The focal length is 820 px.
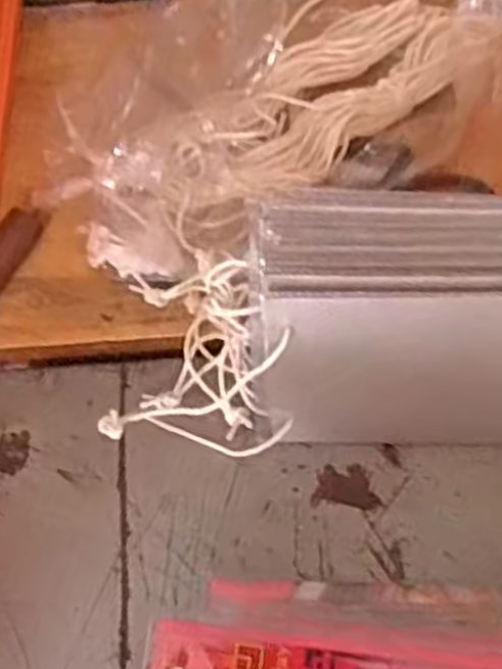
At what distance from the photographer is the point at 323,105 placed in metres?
0.43

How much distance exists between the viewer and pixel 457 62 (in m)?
0.43

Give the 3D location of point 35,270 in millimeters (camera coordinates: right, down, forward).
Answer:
(-112, -33, 426)

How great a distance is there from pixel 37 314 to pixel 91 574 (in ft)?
0.44

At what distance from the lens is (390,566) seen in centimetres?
37.5

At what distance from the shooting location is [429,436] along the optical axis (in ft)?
1.30

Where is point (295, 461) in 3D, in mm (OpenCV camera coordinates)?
(22, 62, 398)

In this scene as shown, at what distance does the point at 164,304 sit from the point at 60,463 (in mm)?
94

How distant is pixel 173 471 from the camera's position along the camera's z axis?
0.40 meters

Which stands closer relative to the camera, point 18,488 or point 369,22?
point 18,488

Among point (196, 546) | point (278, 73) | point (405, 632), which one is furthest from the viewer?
point (278, 73)

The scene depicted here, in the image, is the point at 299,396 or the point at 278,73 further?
the point at 278,73

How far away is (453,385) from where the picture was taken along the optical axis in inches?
15.57

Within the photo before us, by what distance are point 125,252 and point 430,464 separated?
18.3 cm

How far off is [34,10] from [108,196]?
0.17 m

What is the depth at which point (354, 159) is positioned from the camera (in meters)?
0.42

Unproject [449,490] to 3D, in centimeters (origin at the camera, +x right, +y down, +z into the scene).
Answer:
(9.5, 7.5, 38.9)

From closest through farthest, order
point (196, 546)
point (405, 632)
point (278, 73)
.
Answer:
point (405, 632)
point (196, 546)
point (278, 73)

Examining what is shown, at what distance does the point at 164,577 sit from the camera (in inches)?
14.91

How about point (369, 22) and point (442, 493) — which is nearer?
point (442, 493)

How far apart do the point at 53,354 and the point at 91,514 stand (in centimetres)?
8.5

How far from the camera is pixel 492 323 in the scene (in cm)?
39.1

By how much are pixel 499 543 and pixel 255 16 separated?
262mm
